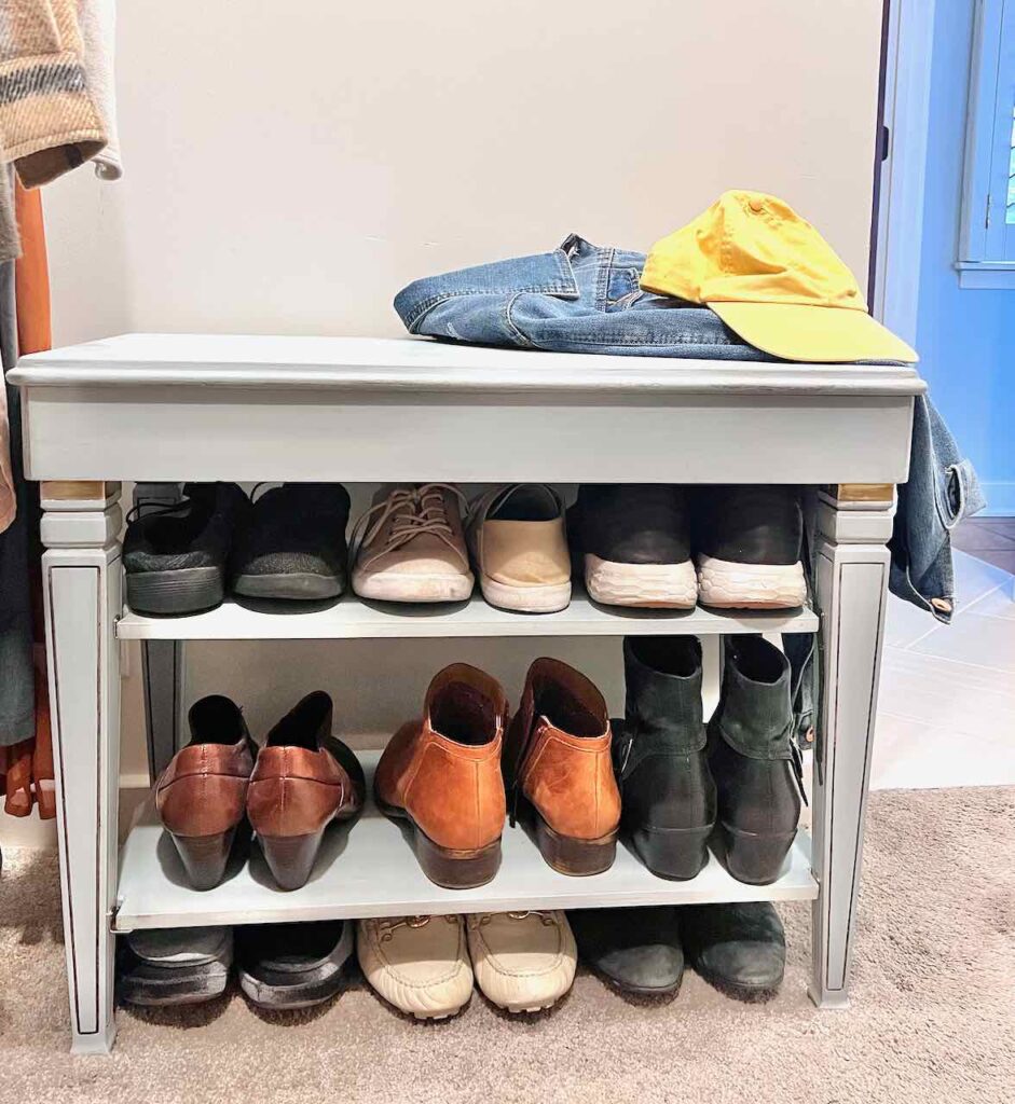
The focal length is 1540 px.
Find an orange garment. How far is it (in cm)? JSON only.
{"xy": [32, 274], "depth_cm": 120.1}
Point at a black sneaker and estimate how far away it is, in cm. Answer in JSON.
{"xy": [182, 550], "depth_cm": 116.1}
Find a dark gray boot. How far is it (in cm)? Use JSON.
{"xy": [754, 762], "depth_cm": 113.9}
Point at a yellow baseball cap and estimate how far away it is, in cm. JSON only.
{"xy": [771, 281], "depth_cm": 112.7}
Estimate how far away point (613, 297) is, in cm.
128.5
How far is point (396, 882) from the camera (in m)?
1.151
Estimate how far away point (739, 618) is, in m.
1.118
